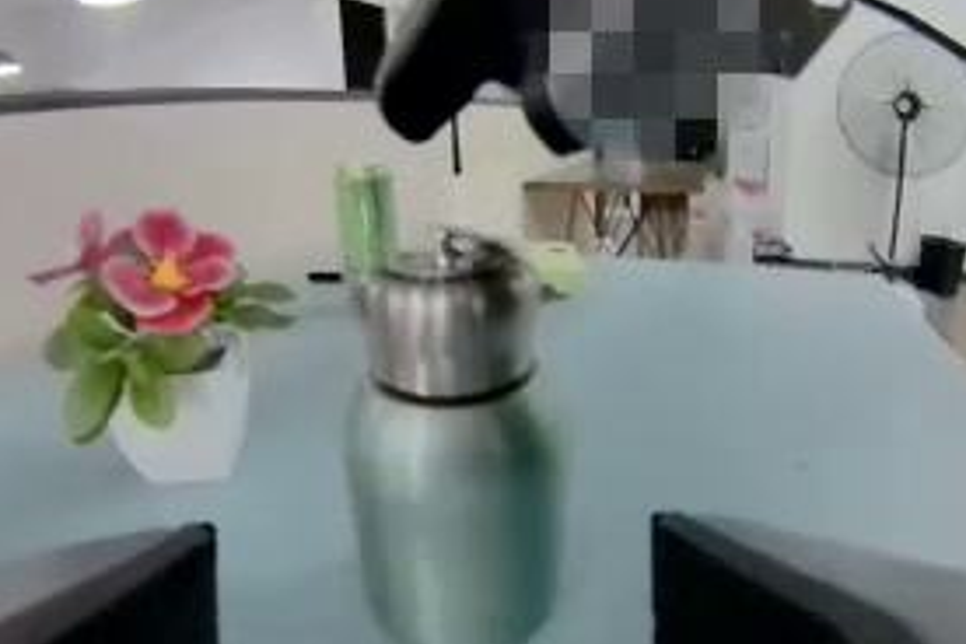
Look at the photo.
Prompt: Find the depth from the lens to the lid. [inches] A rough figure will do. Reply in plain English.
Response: The lid sits 5 in from the camera.

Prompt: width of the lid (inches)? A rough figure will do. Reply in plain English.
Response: The real-world width of the lid is close to 2 in.

